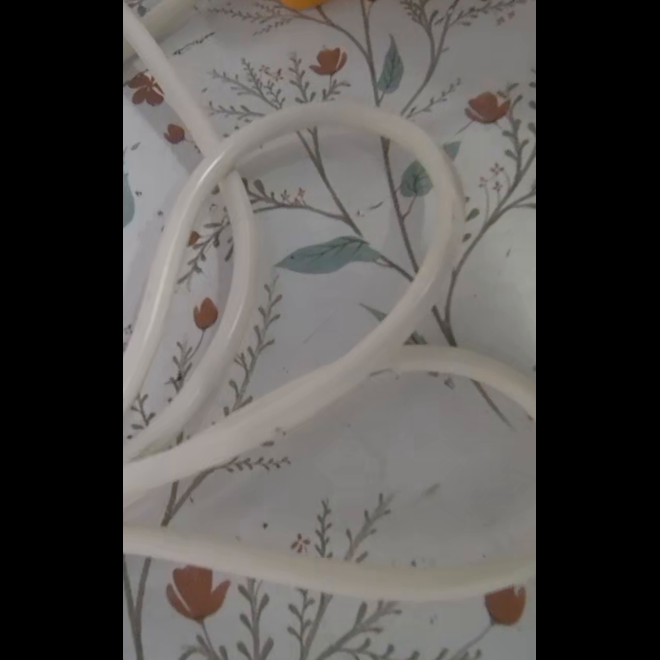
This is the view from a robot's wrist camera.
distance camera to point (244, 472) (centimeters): 14
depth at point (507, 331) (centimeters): 14
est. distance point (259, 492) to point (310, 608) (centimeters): 3
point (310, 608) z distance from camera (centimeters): 13
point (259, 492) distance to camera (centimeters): 13
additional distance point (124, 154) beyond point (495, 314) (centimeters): 3
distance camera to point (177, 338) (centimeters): 15
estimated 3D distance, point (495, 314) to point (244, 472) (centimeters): 8
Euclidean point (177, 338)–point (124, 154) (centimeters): 7
